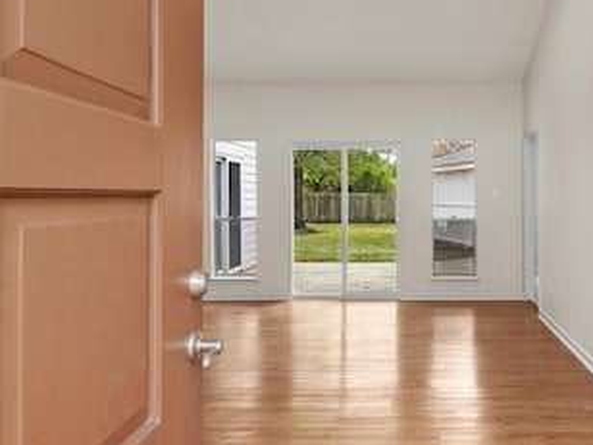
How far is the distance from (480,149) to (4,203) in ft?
20.8

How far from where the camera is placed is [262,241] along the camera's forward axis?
22.8 ft

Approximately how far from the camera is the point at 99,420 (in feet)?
2.48

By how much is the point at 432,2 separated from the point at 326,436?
3.98 m

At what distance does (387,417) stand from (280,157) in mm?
4243

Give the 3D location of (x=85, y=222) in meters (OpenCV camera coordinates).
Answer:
(-0.23, 0.00, 0.71)

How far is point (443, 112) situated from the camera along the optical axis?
6.47 meters

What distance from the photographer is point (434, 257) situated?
6.60m

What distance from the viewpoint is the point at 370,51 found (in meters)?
5.95

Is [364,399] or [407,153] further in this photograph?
[407,153]

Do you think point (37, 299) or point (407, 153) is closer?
point (37, 299)

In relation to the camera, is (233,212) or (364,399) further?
(233,212)

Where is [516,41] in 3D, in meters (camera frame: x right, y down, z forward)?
(2.24, -1.85, 5.43)

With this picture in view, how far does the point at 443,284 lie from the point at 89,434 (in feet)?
20.2

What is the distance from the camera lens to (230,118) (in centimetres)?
697

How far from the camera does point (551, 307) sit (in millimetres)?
4919

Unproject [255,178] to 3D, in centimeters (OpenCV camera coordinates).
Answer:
(-43, -53, 699)

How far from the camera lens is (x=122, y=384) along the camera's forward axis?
0.81 m

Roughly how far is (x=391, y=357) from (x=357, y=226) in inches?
105

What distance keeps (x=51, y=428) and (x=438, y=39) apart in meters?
5.64

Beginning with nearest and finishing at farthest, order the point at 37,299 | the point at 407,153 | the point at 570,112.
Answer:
the point at 37,299 < the point at 570,112 < the point at 407,153

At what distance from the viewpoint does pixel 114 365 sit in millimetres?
792

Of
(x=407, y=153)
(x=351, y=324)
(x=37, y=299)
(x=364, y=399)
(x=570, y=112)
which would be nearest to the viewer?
(x=37, y=299)
